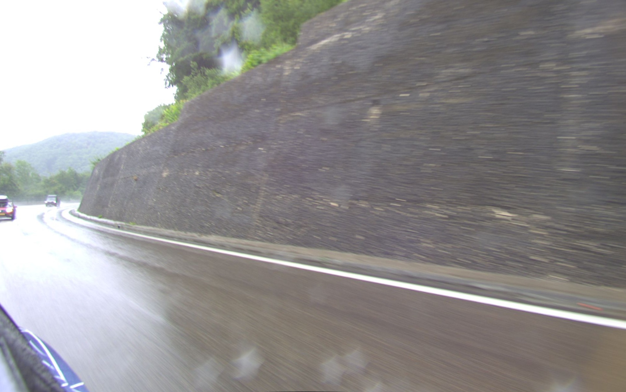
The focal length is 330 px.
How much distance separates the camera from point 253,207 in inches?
452

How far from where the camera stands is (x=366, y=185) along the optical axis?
8.51m

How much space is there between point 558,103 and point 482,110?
1.29m

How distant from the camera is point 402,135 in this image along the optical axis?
8163mm

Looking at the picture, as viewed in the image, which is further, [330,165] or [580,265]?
[330,165]

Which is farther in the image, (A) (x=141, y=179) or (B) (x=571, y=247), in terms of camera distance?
(A) (x=141, y=179)

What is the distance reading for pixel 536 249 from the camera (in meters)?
5.71

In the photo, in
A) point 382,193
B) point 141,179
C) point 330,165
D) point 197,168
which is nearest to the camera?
point 382,193

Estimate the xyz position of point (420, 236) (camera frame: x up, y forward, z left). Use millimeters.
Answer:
(-880, 7176, -2470)

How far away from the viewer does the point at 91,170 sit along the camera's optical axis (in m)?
47.5

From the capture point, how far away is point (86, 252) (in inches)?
386

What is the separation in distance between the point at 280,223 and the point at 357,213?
114 inches

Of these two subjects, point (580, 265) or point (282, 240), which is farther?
point (282, 240)

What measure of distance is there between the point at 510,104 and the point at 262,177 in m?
7.67

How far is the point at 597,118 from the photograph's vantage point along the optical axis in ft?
18.4

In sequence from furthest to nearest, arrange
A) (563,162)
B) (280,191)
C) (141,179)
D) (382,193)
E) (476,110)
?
(141,179)
(280,191)
(382,193)
(476,110)
(563,162)

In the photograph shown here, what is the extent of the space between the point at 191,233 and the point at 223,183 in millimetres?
2717

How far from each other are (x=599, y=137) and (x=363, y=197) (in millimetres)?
4688

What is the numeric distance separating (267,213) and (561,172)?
7.86m

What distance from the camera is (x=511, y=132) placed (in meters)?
6.50

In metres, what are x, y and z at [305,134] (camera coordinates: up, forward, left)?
(1.91, 10.63, 0.11)

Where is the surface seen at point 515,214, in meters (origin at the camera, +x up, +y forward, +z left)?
(-0.36, 6.08, -3.88)

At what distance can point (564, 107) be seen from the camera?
5.99 meters
